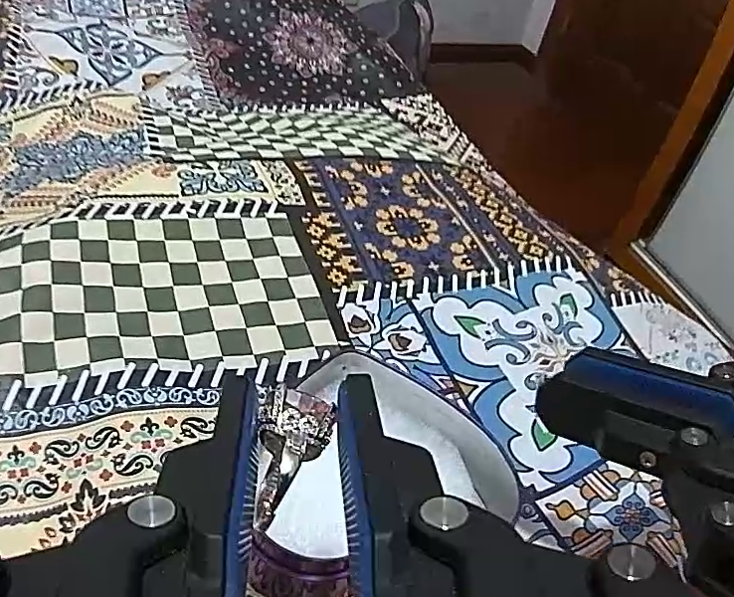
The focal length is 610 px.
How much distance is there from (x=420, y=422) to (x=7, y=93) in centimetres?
46.0

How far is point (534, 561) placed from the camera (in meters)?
0.073

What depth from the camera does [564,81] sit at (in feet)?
6.772

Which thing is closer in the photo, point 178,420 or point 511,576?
point 511,576

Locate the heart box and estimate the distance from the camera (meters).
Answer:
(459, 447), 0.236 meters

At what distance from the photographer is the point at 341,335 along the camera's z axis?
0.994 feet

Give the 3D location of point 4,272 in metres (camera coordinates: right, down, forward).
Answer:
(-0.172, -0.010, 0.255)

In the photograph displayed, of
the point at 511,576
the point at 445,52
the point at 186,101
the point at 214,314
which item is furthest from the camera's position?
the point at 445,52

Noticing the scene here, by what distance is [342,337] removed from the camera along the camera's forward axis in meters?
0.302

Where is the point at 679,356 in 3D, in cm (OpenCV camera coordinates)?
(20.4, 4.1, 36.1)

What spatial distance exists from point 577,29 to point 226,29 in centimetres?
172.6

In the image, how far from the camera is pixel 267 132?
18.71 inches

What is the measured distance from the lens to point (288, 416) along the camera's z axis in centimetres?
13.6

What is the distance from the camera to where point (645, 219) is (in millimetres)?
1279

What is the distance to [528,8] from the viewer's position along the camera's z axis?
2.105 meters

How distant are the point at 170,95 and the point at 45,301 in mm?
366

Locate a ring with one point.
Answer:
(295, 432)

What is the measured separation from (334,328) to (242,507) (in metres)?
0.221

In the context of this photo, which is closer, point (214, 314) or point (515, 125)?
point (214, 314)
